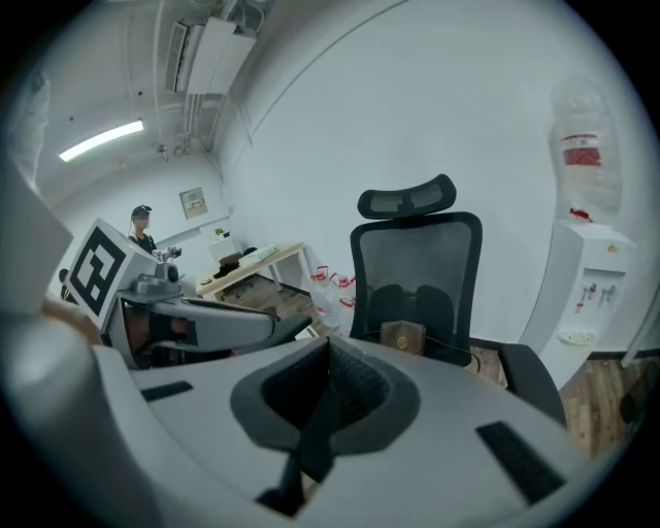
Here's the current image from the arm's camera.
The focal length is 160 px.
**The spot at pixel (x=259, y=279) — depth? Answer in a sentence.**
It's about 2.988 m away.

**How far away does the spot at pixel (x=299, y=162) sit from the point where this was shot? Answer in a sentence.**
It's about 1.144 m away.

**What is the depth value of the spot at pixel (x=218, y=157)? Tell me briefly.**
Roughly 2.389 m from the viewpoint.

**How far is the spot at pixel (x=472, y=269) from where the picture was taken? Tell me briefly.**
0.413 m from the camera.

**Let me know the depth of the spot at pixel (x=390, y=125). Tell me briefly.**
About 0.627 m from the camera.

**depth from camera for the spot at pixel (x=397, y=234)
Answer in a sentence.**
It's 0.608 m away.

